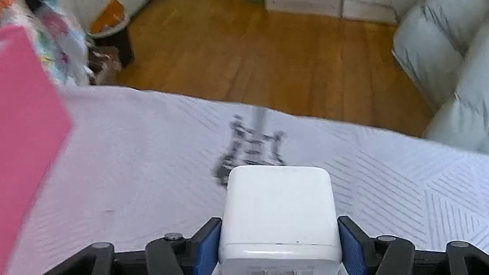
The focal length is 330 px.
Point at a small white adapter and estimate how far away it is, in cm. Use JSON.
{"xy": [278, 229], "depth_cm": 12.1}
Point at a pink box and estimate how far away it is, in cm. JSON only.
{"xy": [0, 123], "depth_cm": 16.5}
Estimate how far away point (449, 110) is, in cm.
57.6
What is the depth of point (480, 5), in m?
0.57
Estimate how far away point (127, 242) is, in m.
0.19
